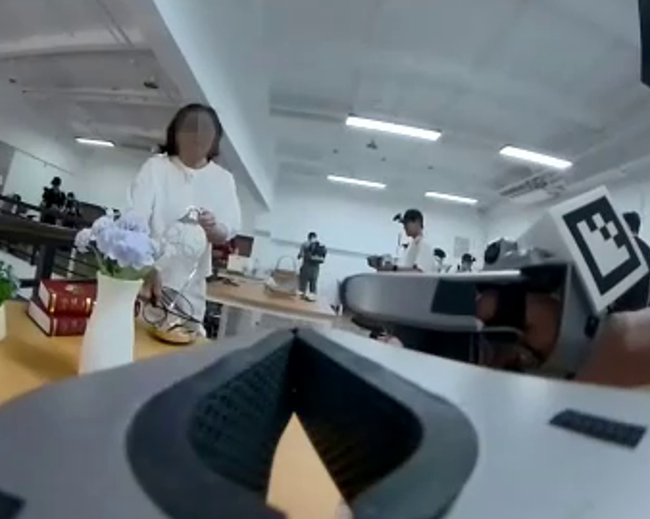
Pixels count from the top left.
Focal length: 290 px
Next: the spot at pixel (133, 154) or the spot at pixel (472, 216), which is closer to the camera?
the spot at pixel (133, 154)
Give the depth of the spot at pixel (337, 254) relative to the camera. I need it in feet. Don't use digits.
twenty feet
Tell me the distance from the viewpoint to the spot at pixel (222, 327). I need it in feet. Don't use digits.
nine feet
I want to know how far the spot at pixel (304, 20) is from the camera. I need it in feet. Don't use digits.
eight feet
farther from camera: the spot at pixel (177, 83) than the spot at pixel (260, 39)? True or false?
false
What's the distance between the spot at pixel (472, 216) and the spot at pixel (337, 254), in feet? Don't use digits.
eleven feet
